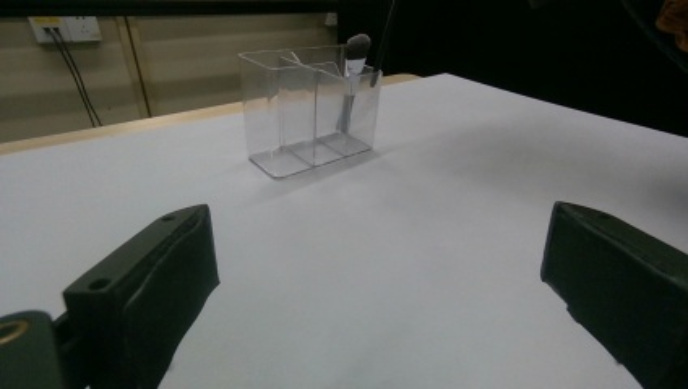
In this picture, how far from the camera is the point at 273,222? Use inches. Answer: 10.7 inches
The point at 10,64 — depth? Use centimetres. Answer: 104.6 centimetres
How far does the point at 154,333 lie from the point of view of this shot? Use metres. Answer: 0.064 metres
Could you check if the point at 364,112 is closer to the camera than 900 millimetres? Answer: yes
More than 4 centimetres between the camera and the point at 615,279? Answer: yes
